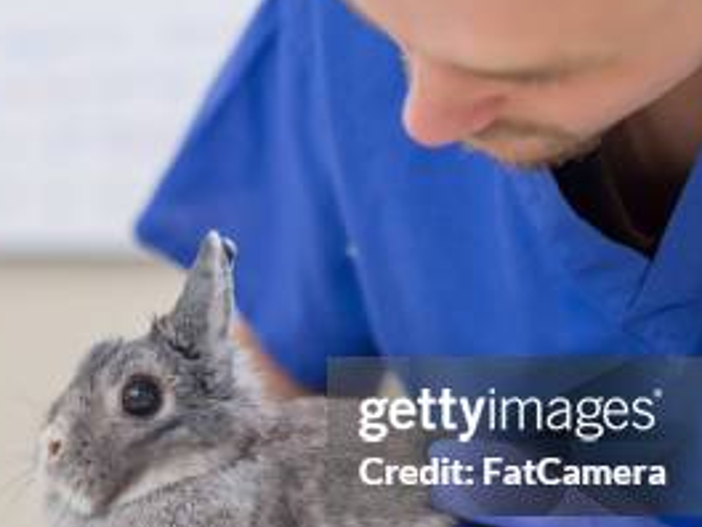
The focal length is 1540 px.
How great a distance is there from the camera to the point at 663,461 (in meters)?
1.05

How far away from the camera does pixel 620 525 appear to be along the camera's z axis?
3.29 feet

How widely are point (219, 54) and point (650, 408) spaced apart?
4.11 feet

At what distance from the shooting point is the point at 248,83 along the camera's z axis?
4.09 feet

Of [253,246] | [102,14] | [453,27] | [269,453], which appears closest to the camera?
[453,27]

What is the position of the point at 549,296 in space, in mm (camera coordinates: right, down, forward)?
(136, 23, 1087)

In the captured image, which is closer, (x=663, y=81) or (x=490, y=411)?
(x=663, y=81)

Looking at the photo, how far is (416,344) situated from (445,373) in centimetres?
10

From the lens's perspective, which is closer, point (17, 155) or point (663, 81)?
point (663, 81)

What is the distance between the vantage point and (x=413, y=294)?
1.16 meters

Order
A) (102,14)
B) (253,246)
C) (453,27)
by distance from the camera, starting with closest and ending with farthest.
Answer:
(453,27) → (253,246) → (102,14)

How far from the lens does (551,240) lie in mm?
1049

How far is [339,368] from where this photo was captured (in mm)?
1114

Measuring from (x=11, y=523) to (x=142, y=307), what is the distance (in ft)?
1.18

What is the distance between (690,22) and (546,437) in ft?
1.04

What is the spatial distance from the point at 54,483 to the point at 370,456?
0.64ft

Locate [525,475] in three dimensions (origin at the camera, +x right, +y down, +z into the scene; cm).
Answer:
(11, 13, 97)

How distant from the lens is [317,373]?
49.8 inches

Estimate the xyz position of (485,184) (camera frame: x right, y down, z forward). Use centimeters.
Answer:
(9, -6, 111)

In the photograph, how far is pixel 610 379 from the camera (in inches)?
41.6

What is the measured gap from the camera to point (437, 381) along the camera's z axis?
1.08 meters

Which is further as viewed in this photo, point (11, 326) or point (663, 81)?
point (11, 326)

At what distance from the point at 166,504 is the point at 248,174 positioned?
43 centimetres
